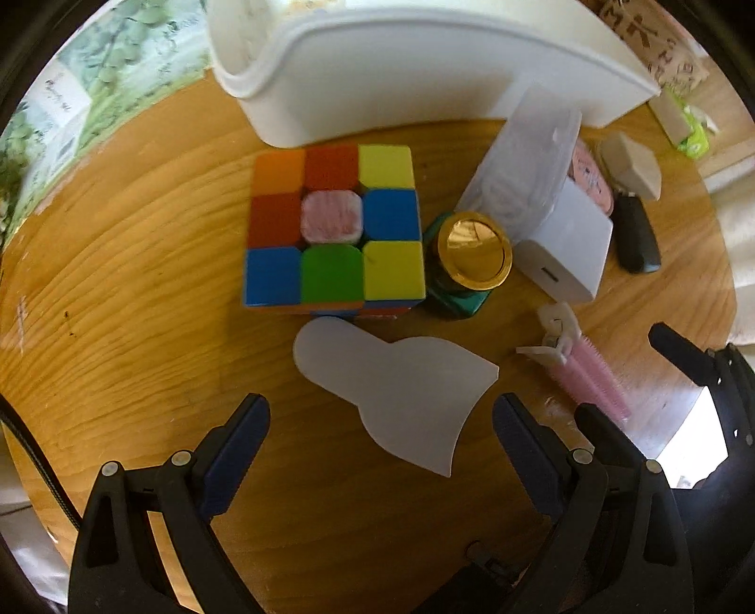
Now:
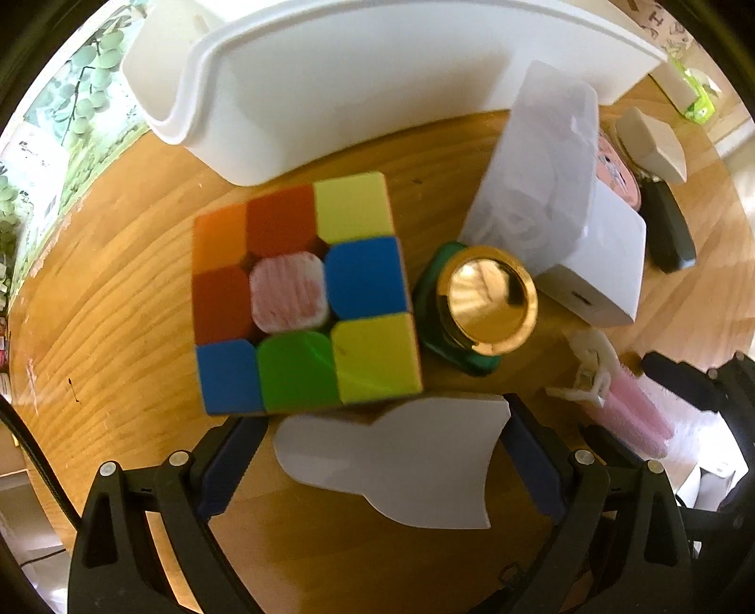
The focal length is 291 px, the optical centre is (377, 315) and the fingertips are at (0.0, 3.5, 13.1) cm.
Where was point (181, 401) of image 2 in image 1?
[193, 328]
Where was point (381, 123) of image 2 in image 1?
[401, 116]
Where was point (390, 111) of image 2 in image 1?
[411, 108]
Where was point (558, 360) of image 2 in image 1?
[527, 328]
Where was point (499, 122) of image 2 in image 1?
[497, 128]
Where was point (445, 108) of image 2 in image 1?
[454, 111]
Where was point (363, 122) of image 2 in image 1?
[388, 111]
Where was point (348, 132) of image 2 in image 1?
[374, 117]
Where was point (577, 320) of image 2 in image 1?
[544, 296]
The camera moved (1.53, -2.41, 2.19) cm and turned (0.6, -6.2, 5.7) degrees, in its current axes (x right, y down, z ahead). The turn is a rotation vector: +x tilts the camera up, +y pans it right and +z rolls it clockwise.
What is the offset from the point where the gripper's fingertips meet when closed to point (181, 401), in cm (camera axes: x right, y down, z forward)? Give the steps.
Same point in image 1: (193, 328)
Lens distortion: too large to triangulate
Estimated depth: about 11.2 cm
Right of the camera: about -9.4 cm
Down from the camera: about 4.1 cm
From the fingertips = (right, down, depth) - fingertips = (-9.4, 4.1, 11.2) - (0.0, 3.5, 13.1) = (-9.4, 0.6, -1.9) cm
Would closing now pinch that exact spot? no
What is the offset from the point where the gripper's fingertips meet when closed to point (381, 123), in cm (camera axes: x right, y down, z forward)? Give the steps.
Same point in image 1: (401, 116)
Lens distortion: significant, but it mostly cancels in the depth
Without the rotation = (401, 116) rotated by (-0.6, 6.2, -5.7) degrees = (413, 115)
Shift in x = 413 - 381 = 32 px
Pixels from centre = 413 - 377 = 36 px
Depth = (focal length * move right - pixels from centre * move ahead) / shift = (291 * 1.53 - 36 * 2.19) / 32 = (445.23 - 78.84) / 32 = 366.39 / 32 = 11.4 cm
Right of the camera: about 0.2 cm
Down from the camera: about -9.0 cm
From the fingertips = (right, down, depth) - fingertips = (0.2, -9.0, 11.4) - (0.0, 3.5, 13.1) = (0.2, -12.5, -1.7) cm
Would closing now pinch that exact spot? no
